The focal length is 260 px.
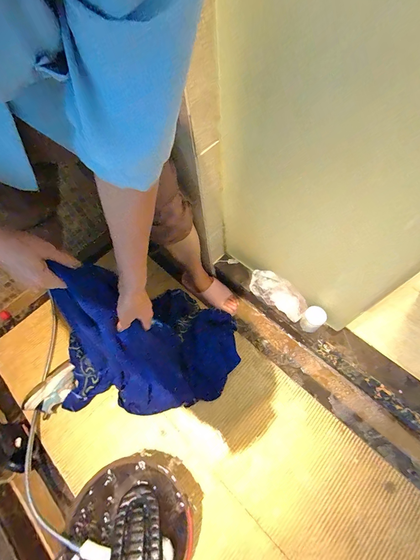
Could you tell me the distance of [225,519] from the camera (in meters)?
0.684

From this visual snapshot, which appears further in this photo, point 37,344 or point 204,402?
point 37,344

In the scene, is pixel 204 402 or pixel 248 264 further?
pixel 248 264

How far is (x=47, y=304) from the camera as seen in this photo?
97.9 cm

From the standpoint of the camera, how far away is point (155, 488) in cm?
58.1

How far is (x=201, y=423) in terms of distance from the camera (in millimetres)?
795

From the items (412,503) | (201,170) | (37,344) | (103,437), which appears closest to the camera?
(201,170)

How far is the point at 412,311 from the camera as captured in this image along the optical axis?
35.36 inches

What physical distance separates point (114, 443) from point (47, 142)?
0.816m

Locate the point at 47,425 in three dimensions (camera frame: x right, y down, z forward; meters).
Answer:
(-0.506, 0.450, 0.818)

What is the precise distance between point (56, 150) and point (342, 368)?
2.887ft

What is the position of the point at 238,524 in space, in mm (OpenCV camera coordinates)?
(72, 628, 677)

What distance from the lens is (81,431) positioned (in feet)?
2.678

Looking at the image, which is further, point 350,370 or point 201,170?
point 350,370

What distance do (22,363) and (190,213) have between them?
785 mm

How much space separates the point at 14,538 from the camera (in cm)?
64.7

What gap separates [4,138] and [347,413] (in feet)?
3.210

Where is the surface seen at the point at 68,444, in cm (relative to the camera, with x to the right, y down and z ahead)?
(-42.7, 49.7, 79.5)

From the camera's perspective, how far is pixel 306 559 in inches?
25.04

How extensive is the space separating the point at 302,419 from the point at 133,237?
702 mm

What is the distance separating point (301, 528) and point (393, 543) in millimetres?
210

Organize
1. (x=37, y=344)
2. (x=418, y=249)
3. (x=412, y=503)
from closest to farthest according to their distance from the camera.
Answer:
1. (x=418, y=249)
2. (x=412, y=503)
3. (x=37, y=344)

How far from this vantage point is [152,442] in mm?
793
